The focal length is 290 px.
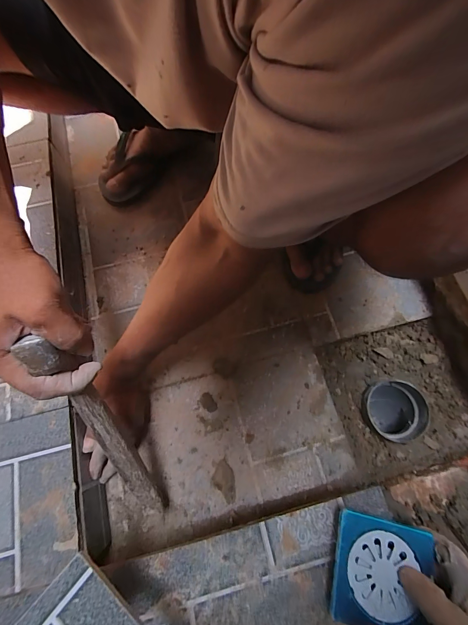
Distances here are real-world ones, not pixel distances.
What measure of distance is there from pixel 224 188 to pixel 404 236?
0.399 ft

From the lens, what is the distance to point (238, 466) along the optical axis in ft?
1.48

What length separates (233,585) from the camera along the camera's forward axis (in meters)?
0.34

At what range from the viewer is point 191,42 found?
174 mm

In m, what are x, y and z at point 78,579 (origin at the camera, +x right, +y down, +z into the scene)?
(-0.144, 0.247, 0.272)

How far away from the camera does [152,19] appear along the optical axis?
7.30 inches

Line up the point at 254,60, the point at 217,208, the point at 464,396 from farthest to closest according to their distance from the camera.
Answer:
the point at 464,396
the point at 217,208
the point at 254,60

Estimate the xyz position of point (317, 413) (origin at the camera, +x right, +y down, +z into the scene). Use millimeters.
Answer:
(137, 164, 478)

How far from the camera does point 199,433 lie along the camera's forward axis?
47.0 cm

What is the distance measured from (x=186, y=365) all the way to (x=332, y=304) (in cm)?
28.2

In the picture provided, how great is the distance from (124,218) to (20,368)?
0.43 metres

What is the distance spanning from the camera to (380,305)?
534 mm

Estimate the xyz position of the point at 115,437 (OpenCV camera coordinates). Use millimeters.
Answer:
(-127, 134, 315)

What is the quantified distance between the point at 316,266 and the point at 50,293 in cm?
41.4

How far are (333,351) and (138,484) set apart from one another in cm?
36.9

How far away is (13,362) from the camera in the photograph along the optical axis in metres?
0.23

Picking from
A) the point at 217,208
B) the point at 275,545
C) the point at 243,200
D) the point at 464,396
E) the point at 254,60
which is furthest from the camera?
the point at 464,396

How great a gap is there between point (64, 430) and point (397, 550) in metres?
0.43

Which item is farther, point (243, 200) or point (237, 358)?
point (237, 358)

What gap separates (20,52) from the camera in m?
0.33

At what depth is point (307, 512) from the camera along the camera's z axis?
0.36 meters

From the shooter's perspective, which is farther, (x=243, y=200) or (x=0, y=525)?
(x=0, y=525)

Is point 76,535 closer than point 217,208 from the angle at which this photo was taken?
No
